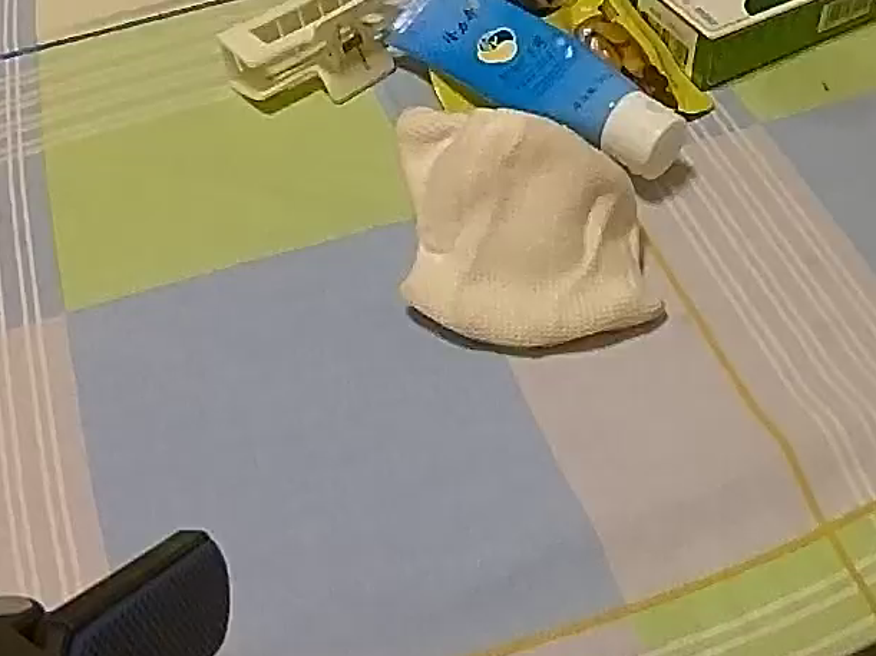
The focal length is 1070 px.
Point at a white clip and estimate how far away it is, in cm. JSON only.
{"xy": [311, 39], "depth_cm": 43.5}
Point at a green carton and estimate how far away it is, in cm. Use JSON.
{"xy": [763, 7], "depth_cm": 46.3}
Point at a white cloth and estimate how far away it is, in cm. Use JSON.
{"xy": [526, 237], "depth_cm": 36.3}
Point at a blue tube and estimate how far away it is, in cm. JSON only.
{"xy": [534, 65], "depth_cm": 43.5}
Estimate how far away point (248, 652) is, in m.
0.297
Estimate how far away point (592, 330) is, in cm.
36.9
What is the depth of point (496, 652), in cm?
30.4
